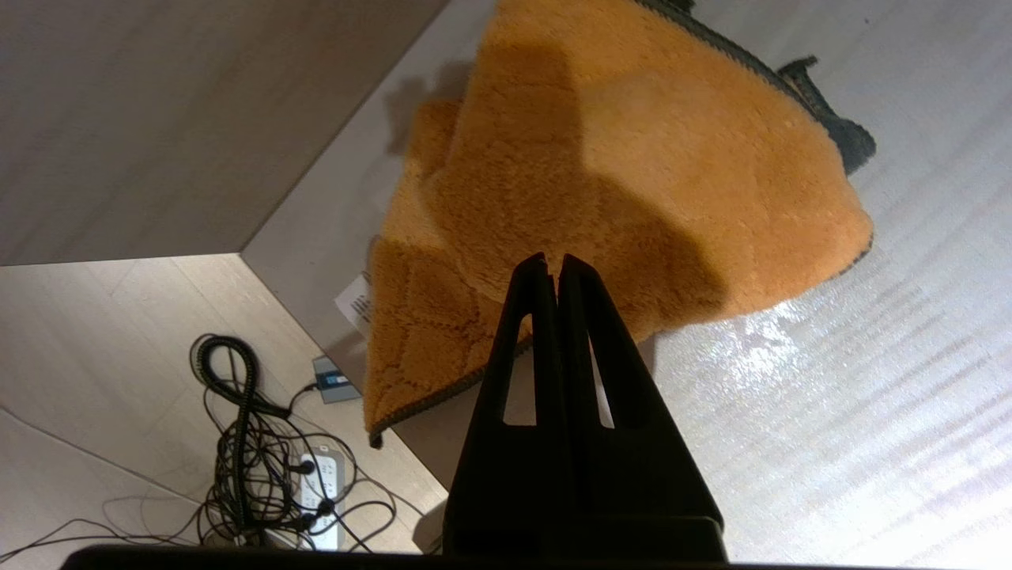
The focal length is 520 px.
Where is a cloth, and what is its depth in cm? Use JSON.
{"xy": [632, 182], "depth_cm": 15.8}
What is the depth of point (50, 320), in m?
1.183
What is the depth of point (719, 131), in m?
0.155
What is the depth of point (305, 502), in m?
1.098
